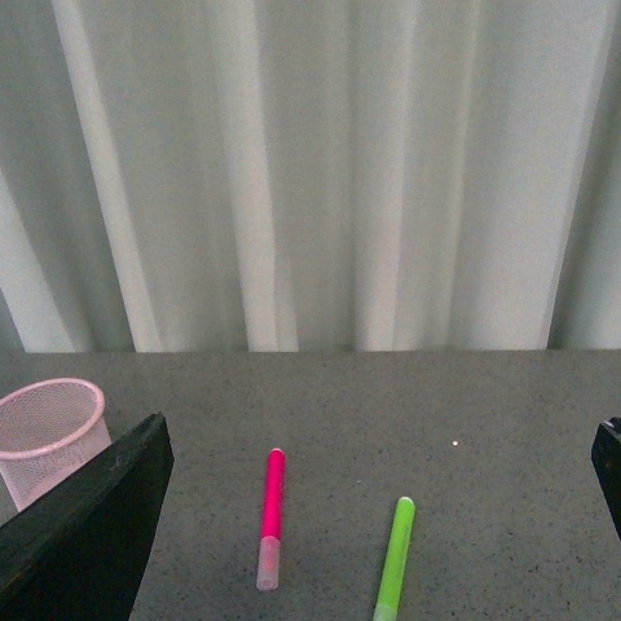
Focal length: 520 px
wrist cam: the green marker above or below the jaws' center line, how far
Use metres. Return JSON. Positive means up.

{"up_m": -0.276}

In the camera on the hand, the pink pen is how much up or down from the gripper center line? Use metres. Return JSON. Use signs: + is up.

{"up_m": -0.276}

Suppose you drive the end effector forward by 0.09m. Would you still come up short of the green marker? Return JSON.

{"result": true}

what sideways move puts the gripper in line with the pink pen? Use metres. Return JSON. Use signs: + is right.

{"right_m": -0.058}

